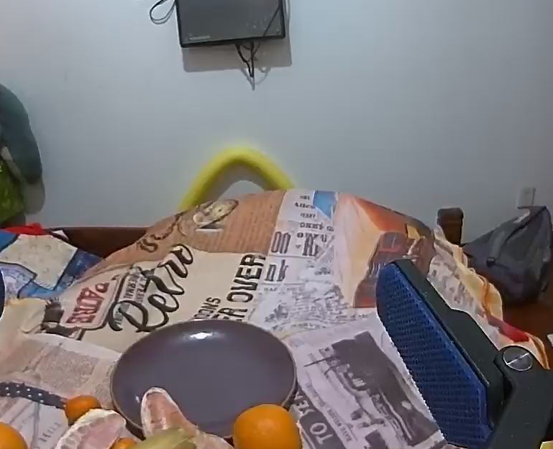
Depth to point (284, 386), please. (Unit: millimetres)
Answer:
442 millimetres
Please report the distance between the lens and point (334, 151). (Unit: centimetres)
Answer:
169.6 centimetres
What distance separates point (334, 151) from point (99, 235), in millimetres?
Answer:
939 millimetres
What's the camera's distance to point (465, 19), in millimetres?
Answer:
1485 millimetres
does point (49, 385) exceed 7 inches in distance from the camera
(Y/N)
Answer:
Y
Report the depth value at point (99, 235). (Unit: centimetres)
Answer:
117.7 centimetres
